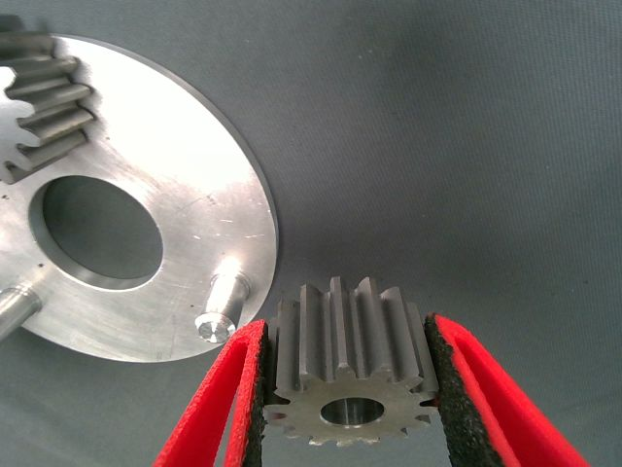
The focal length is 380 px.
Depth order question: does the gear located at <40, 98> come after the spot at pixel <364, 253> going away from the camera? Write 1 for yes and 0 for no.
0
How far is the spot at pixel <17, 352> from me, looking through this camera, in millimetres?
It's 171 mm away.
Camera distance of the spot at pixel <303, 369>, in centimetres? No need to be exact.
Approximately 8 cm.
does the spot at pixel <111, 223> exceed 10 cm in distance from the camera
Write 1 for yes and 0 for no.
1
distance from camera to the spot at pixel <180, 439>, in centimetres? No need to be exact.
6 cm or so.
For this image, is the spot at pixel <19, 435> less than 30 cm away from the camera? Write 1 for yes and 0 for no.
1
